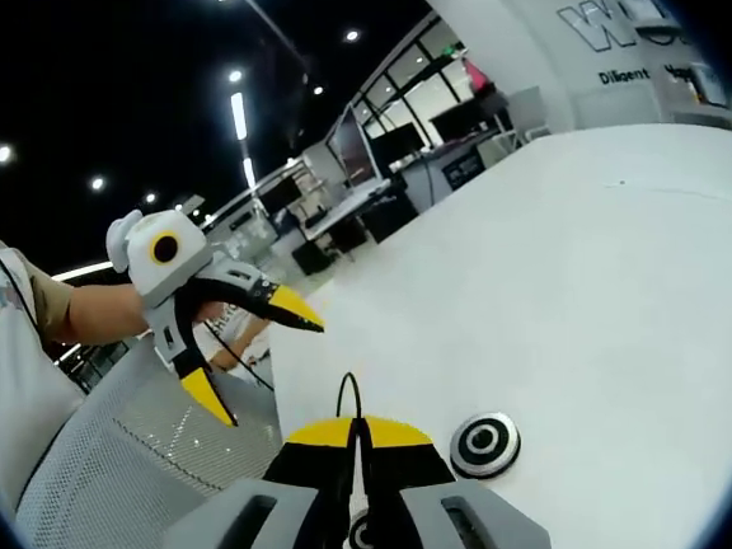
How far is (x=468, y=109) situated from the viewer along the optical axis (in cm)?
227.4

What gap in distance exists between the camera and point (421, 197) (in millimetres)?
1965

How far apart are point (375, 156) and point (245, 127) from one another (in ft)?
10.03

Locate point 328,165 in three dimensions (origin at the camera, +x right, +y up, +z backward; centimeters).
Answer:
(-67.1, 198.1, -458.2)

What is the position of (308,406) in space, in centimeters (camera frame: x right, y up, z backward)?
(-6.3, -14.4, -26.5)

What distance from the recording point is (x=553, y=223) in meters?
0.30

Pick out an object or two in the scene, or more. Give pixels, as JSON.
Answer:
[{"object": "ring", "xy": [351, 399]}]

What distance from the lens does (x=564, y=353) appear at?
154 mm

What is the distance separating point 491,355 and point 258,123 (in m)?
3.86

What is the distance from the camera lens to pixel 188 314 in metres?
0.21

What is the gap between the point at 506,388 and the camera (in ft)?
0.54

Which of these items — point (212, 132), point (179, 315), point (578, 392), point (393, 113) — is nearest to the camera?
point (578, 392)

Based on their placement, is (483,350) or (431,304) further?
(431,304)

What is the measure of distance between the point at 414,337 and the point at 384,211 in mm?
2465

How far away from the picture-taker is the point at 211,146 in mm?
2825

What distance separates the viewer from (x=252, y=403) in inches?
11.59

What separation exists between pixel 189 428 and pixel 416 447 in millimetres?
286

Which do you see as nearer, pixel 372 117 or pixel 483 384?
pixel 483 384
